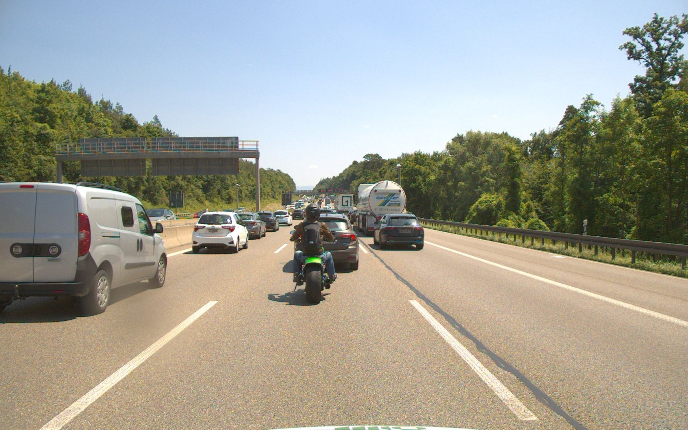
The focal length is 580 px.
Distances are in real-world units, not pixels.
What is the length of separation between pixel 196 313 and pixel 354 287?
401 cm

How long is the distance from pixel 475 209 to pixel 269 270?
54539 millimetres

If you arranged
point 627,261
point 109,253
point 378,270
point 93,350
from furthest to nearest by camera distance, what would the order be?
point 627,261
point 378,270
point 109,253
point 93,350

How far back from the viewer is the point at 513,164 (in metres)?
65.2

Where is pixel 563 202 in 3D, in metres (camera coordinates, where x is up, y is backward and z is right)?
(0.74, -50.03, 18.50)

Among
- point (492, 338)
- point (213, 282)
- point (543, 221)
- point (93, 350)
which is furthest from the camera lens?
point (543, 221)

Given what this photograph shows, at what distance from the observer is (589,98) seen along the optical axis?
44.5 metres

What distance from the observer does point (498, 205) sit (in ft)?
222

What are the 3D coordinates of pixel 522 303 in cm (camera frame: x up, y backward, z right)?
(-152, -1004, 301)

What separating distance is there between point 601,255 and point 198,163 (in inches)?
1998

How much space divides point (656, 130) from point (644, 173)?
4.46 meters

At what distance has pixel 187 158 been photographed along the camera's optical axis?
64192mm

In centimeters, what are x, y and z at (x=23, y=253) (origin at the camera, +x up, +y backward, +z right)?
(-56, -812, -458)

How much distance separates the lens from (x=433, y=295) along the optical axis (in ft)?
36.0

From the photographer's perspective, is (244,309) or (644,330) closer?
(644,330)

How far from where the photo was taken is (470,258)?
19987 mm

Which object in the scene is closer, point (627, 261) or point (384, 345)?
point (384, 345)

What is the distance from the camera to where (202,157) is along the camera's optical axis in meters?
63.0

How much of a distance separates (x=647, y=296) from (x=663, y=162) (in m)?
29.9

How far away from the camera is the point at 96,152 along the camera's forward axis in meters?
62.3

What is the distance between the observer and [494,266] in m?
17.1

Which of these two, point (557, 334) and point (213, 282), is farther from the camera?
point (213, 282)

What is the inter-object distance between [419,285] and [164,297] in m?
5.21
